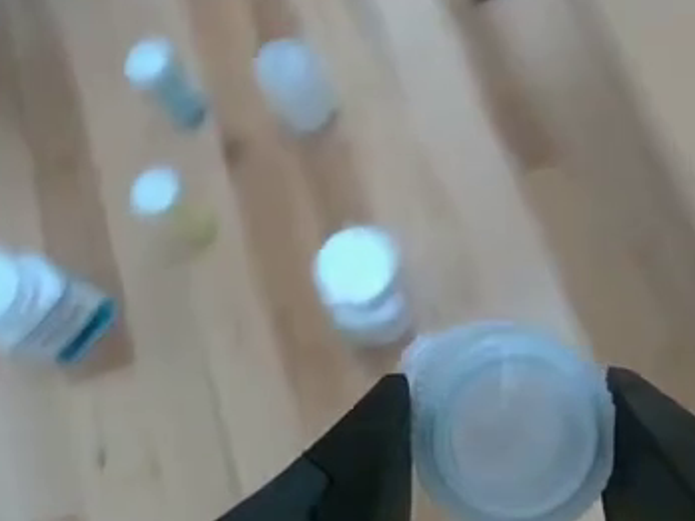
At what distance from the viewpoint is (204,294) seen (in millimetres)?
426

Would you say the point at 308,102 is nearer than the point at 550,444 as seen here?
No

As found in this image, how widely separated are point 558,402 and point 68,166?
45.2 cm

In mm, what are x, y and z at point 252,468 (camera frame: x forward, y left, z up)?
(384, 54, -122)

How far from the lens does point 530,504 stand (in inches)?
3.64

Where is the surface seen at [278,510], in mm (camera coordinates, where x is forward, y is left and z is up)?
(63, 7, -24)

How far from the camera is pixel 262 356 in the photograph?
0.404m

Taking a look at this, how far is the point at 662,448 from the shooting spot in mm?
72

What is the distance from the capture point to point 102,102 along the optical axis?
49.0 cm

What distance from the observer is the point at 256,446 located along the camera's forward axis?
38.7 centimetres

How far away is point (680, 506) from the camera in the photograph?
6.2cm

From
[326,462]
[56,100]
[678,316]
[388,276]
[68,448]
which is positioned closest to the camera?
[326,462]

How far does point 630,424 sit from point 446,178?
1.125 ft

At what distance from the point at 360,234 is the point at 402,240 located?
3.50 inches

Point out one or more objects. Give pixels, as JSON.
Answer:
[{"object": "clear bottle", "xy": [508, 428]}]

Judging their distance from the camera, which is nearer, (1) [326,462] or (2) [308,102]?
(1) [326,462]

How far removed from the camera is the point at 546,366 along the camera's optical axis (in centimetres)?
9.5

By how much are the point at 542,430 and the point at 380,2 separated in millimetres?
428
